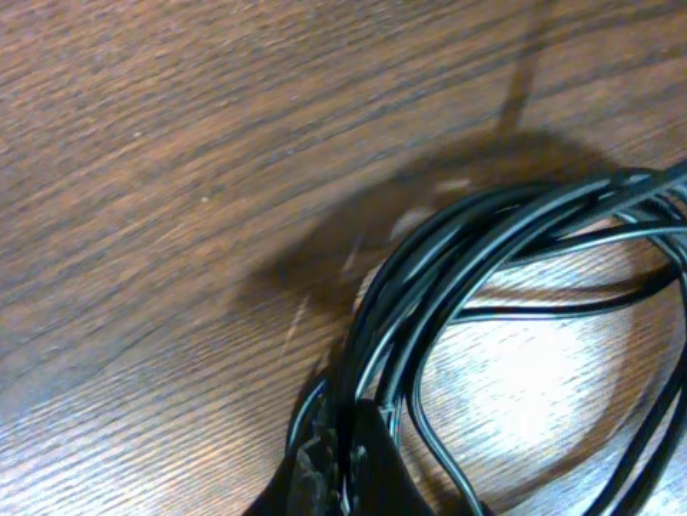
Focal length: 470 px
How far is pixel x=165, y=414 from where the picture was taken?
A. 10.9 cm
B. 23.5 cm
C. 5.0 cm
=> A.
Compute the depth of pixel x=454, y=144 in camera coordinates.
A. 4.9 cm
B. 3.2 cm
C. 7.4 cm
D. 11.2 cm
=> D.
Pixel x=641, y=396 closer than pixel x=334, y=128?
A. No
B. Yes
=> A.
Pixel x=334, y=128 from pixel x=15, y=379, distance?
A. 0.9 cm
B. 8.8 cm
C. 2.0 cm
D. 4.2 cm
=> B.
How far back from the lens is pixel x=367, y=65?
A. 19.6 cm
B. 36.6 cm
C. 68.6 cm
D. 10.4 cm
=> D.
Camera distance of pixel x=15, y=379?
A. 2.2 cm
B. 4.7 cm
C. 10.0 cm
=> C.
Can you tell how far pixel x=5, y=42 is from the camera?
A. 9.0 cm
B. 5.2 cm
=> A.
